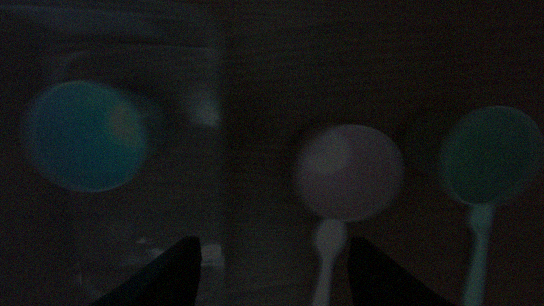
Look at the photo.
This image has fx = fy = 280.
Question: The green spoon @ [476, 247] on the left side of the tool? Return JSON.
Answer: {"result": false}

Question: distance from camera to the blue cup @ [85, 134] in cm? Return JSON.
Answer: {"result_cm": 22.3}

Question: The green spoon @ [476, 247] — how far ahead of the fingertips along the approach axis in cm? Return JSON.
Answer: {"result_cm": 16.8}

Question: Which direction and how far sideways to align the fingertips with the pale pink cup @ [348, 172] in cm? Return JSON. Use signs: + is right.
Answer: {"right_cm": 6.5}

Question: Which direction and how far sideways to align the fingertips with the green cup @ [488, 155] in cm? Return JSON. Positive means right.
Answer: {"right_cm": 18.8}

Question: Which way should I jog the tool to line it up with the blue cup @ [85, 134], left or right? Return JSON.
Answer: {"result": "left"}

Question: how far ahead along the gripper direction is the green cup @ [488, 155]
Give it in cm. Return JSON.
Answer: {"result_cm": 14.3}

